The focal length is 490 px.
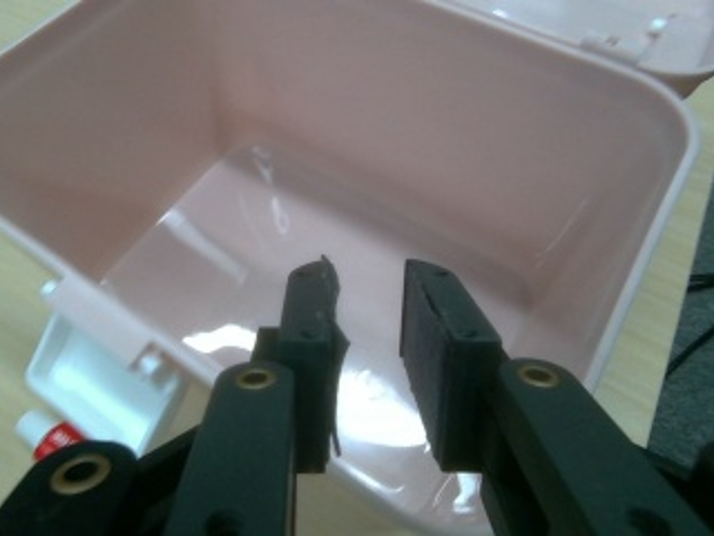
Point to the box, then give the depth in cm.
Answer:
(297,144), 29.3 cm

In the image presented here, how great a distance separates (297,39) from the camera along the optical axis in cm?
22.9

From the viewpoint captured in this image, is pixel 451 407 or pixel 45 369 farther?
pixel 45 369

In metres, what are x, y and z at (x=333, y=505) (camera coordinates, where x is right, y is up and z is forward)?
(-0.011, -0.106, 0.215)

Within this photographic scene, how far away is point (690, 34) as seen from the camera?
20.9cm

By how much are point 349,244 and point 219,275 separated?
7.6cm

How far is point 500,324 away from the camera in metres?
0.256

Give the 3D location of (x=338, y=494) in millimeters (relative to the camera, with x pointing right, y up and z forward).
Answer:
(-9, -102, 217)

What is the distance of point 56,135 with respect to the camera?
0.639 feet

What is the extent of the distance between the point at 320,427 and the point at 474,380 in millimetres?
25

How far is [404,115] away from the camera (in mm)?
234

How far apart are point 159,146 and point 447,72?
0.498ft

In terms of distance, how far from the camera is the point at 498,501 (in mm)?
71

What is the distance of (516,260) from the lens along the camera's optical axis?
26.9 centimetres

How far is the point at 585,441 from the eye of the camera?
2.31 inches

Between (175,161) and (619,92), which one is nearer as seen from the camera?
(619,92)

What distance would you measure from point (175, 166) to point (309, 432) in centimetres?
23.5

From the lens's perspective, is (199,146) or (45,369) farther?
(199,146)
